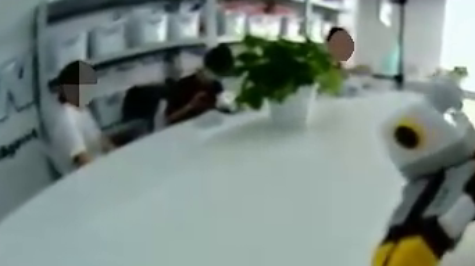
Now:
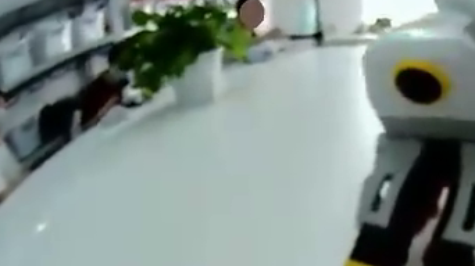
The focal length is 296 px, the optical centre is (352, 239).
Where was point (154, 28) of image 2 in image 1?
[260, 53]
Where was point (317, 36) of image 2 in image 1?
[398, 78]
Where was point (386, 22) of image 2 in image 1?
[463, 71]
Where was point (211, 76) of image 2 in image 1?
[307, 106]
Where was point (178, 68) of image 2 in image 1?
[280, 95]
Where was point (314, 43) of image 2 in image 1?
[395, 85]
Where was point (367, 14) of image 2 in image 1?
[446, 60]
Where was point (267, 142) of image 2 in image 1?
[355, 178]
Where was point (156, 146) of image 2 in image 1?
[259, 158]
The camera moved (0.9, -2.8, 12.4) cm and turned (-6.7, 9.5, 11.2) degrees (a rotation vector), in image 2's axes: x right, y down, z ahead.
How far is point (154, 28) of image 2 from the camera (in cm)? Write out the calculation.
Match in image 1: (260, 53)
Lens distortion: too large to triangulate
Estimated depth: about 45.4 cm
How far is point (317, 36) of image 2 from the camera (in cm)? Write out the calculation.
Match in image 1: (398, 78)
Lens distortion: too large to triangulate
Estimated depth: about 167.1 cm
